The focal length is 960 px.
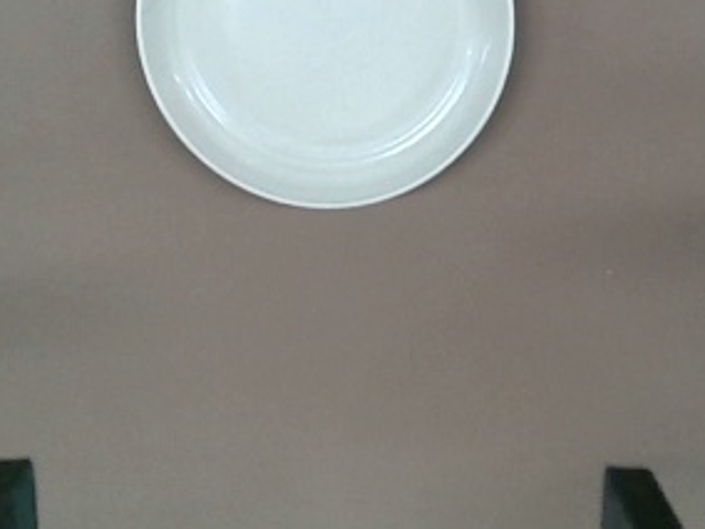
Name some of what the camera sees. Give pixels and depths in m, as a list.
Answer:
- beige plate (326,18): 0.508 m

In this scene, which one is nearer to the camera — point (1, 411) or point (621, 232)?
point (621, 232)

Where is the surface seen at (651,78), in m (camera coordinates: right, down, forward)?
(0.164, -0.101, 0.510)

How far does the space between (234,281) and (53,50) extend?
0.166 meters

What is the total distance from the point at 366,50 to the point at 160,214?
0.153 m

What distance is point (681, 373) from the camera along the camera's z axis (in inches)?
22.45

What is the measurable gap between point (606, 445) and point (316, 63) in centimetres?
28.8

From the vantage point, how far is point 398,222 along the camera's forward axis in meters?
0.550

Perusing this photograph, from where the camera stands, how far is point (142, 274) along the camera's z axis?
57.4 centimetres

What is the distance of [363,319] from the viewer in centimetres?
57.3

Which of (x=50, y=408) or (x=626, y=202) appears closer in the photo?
(x=626, y=202)

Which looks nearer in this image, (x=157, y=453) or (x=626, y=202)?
(x=626, y=202)

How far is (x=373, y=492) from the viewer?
614 millimetres

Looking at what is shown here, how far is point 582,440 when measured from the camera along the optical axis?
0.591 m

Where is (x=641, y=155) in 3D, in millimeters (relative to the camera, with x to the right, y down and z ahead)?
(161, -61, 526)

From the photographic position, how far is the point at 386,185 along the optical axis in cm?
52.5

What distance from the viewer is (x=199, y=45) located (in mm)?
516

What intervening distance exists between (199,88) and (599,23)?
22.0cm
